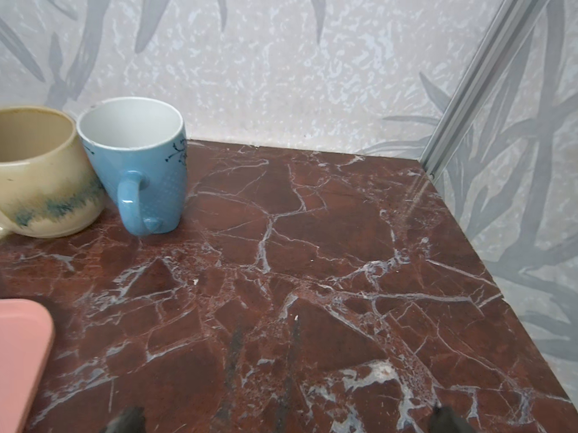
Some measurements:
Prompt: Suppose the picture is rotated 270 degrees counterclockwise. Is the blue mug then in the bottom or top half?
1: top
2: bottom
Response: 1

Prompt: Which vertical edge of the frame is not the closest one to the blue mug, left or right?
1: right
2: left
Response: 1

